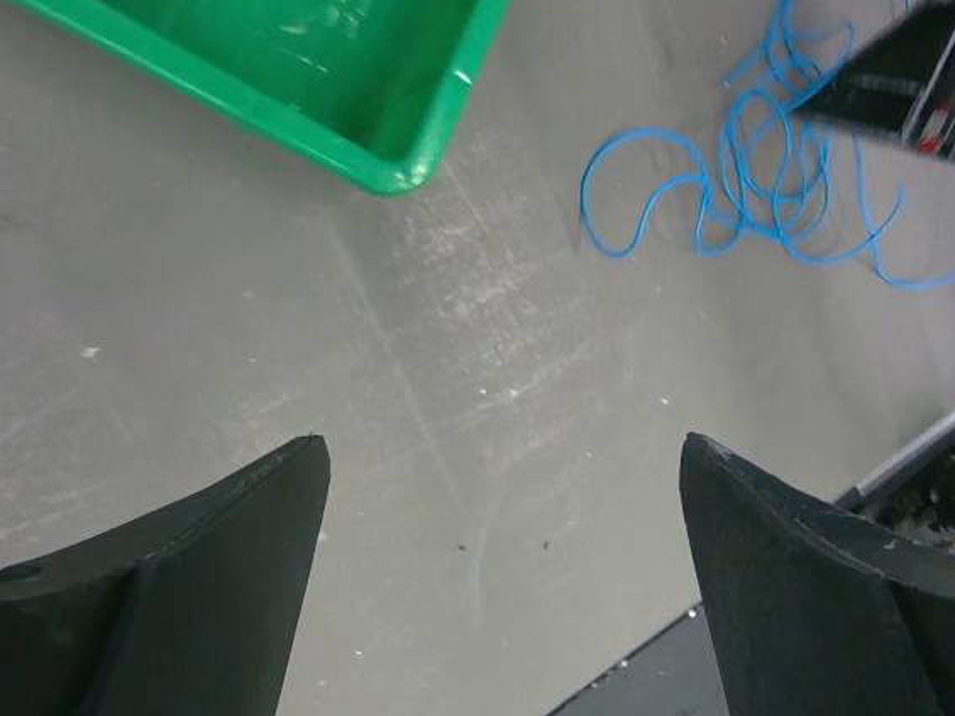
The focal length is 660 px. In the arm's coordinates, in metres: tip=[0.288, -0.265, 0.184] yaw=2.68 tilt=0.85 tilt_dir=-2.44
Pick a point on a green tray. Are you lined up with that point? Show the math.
Green tray: pixel (347, 60)
Going straight down, the gripper lands at: (352, 374)
Offset right in the picture ≈ -0.001 m
Offset up in the picture ≈ 0.134 m
Picture right, in the arm's axes = (cos(yaw), sin(yaw)) = (cos(2.68), sin(2.68)) = (-0.895, 0.445)
Picture up, in the arm's axes = (-sin(yaw), cos(yaw)) = (-0.445, -0.895)
Move = offset right × picture right + offset up × picture up = -0.001 × (-0.895, 0.445) + 0.134 × (-0.445, -0.895) = (-0.059, -0.120) m
Target = tip + move = (0.288, -0.265) + (-0.059, -0.120) = (0.229, -0.385) m
Length of the move = √((-0.059)² + (-0.120)²) = 0.134 m
Lined up (within 0.02 m)? 0.134 ≥ 0.02, so no
